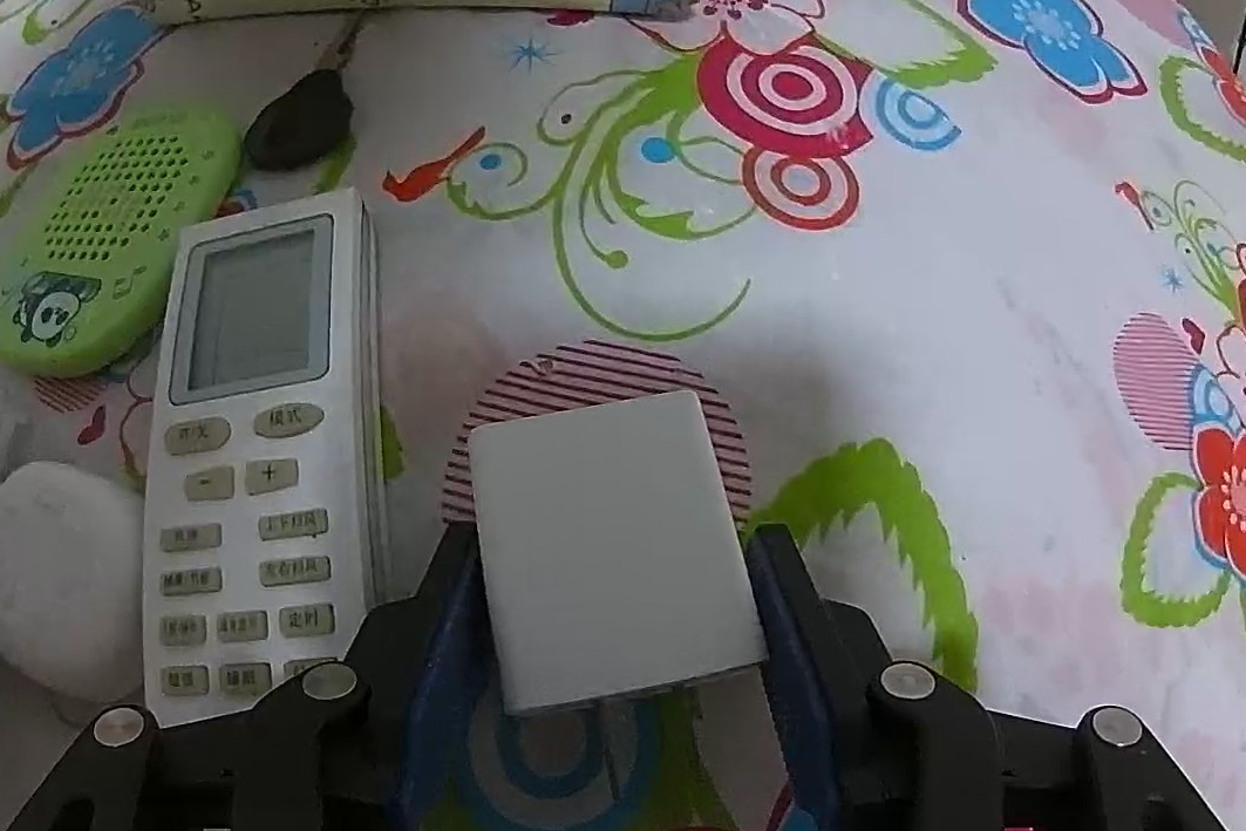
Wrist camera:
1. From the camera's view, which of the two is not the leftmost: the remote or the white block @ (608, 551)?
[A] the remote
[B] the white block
B
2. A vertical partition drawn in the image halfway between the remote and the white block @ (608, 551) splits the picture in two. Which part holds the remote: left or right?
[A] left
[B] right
A
